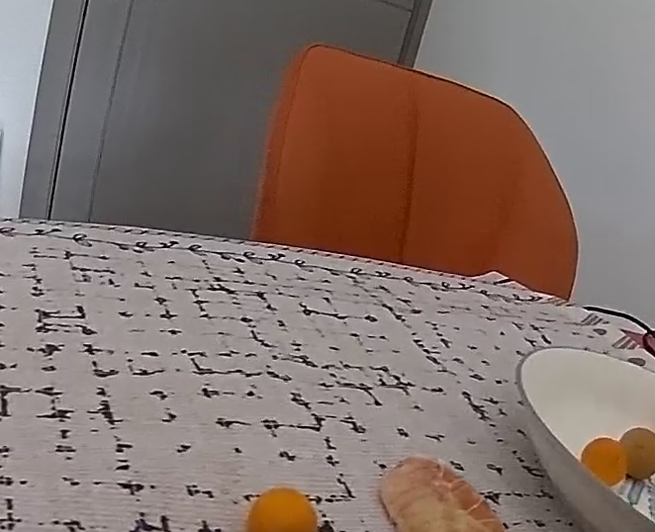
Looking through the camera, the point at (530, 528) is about 29.4 cm away.
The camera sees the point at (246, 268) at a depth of 48.4 cm.
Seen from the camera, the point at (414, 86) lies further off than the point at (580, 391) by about 52.7 cm.
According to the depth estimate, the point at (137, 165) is 167.8 cm from the camera.
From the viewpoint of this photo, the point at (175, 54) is 162.6 cm away.
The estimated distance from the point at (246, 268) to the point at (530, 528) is 26.1 cm.
